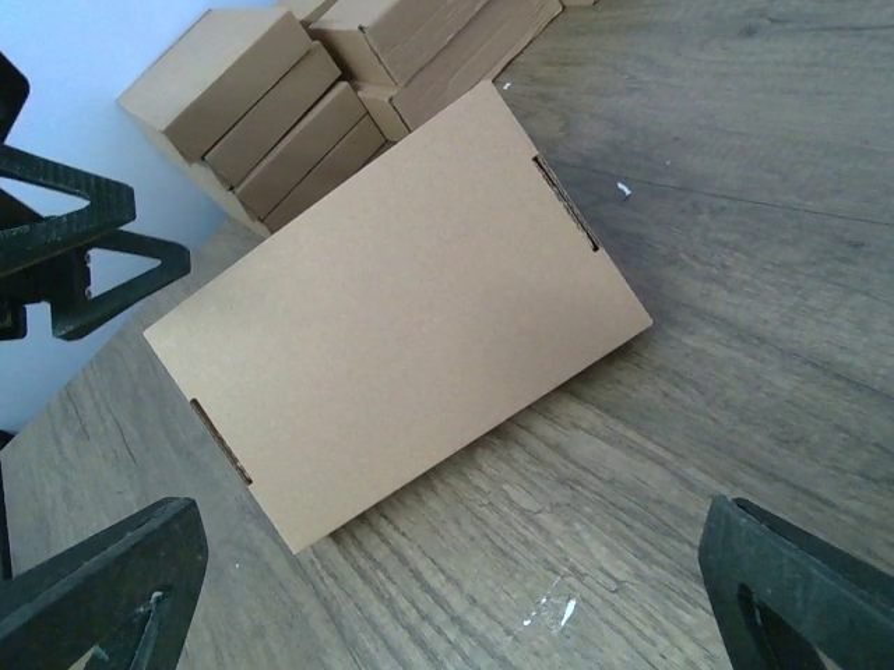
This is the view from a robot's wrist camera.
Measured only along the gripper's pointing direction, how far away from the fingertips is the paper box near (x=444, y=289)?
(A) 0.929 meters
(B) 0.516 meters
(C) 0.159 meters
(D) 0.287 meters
(C)

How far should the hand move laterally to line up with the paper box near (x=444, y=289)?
0.003 meters to the left

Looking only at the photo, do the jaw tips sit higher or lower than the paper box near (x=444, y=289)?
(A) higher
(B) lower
(B)

